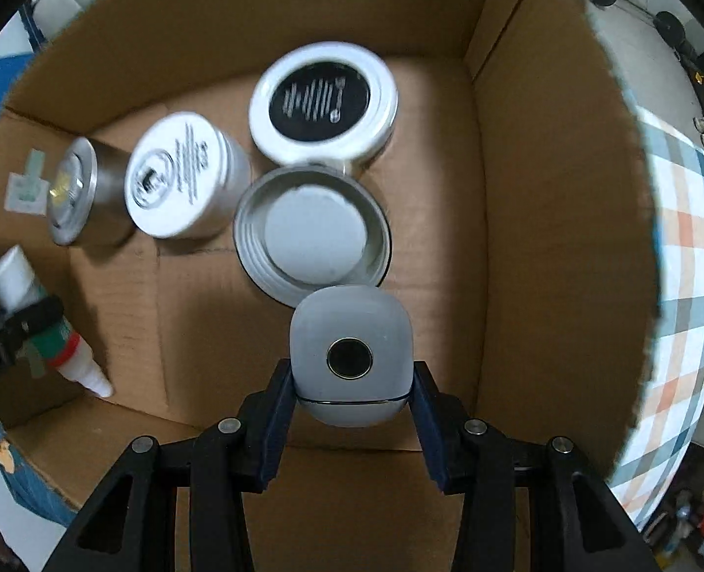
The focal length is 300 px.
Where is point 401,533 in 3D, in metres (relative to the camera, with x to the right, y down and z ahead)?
(0.023, 0.114, 0.104)

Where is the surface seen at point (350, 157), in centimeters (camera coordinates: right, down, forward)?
(-0.1, -5.6, 12.4)

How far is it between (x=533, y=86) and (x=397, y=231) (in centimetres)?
9.7

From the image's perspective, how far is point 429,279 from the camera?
0.152 meters

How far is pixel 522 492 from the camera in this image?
0.276 feet

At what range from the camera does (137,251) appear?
0.553 feet

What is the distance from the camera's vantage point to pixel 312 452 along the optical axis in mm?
169

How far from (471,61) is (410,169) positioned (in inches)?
3.08

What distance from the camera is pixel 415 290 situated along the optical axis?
0.501ft

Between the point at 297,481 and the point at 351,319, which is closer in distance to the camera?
the point at 351,319

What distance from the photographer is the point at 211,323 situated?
167 mm

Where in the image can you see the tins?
(311, 242)

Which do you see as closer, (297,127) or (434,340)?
(297,127)

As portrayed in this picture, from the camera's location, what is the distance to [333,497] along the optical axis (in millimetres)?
131

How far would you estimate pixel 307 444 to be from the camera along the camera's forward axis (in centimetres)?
17.3

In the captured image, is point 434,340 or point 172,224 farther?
point 434,340

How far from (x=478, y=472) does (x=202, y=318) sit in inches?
6.54

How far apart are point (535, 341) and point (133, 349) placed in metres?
0.246
